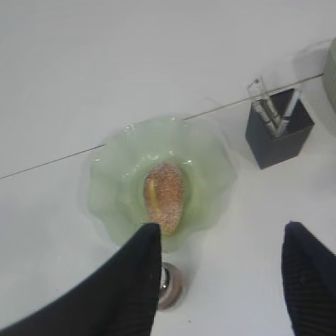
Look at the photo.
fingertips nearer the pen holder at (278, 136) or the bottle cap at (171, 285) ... The bottle cap.
